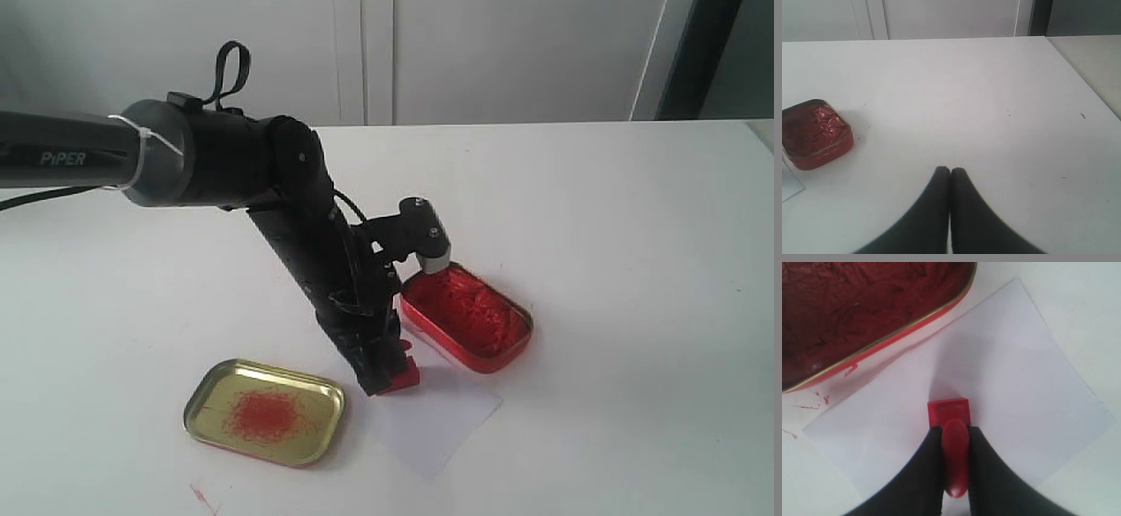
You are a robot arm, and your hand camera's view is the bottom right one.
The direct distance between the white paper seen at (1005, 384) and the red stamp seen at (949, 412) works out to 39 millimetres.
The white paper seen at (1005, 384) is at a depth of 148 millimetres.
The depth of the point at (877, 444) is 142 millimetres.
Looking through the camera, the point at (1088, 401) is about 153 millimetres away.
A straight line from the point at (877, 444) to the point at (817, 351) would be 57 millimetres long.
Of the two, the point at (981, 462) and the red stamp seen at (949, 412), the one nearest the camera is the point at (981, 462).
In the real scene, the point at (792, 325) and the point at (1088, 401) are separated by 165 millimetres, point to point.
